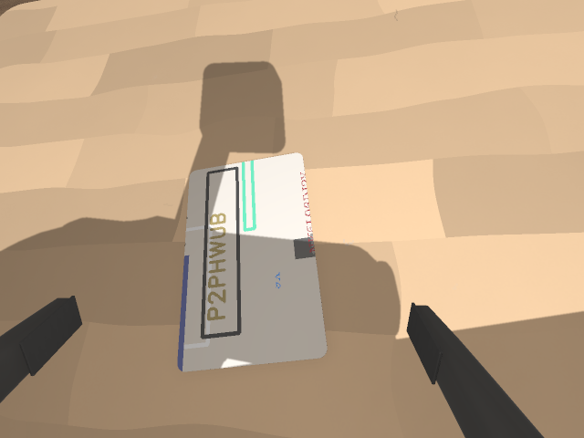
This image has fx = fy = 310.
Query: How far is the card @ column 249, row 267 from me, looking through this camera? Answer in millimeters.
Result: approx. 122 mm
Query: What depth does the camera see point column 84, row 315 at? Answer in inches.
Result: approx. 5.0 in
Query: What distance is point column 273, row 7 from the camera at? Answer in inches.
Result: approx. 7.6 in
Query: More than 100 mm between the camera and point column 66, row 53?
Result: yep
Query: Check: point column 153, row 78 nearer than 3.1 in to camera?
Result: nope
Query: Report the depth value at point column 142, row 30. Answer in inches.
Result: approx. 8.1 in
